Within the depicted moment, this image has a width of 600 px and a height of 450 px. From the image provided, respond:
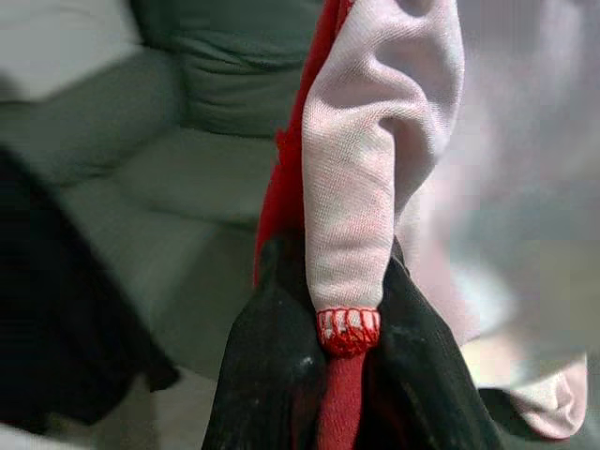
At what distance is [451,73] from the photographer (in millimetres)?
72

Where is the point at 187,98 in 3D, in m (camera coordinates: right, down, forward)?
(-0.276, -0.299, 0.913)

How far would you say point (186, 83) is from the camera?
898mm

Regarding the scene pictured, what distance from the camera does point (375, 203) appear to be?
2.45 inches

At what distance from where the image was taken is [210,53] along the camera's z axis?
0.819 meters

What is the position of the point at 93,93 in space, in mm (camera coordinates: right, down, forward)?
(-450, -280, 815)

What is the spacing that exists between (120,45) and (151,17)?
10.4cm

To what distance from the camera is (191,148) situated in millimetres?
845

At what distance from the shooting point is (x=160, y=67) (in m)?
0.898

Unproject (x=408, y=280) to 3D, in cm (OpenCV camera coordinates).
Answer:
(1.9, 1.0, 6.9)

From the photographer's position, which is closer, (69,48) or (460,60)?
(460,60)

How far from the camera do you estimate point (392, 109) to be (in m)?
0.064

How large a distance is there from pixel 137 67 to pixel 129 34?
93 millimetres

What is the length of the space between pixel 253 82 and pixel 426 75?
797 mm

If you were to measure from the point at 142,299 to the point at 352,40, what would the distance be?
1.839 feet

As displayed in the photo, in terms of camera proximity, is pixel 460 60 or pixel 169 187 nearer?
pixel 460 60

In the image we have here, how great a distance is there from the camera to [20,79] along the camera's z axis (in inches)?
30.00

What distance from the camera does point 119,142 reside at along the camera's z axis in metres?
0.826

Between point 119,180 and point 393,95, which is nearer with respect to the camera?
point 393,95

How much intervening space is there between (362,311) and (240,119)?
0.831m
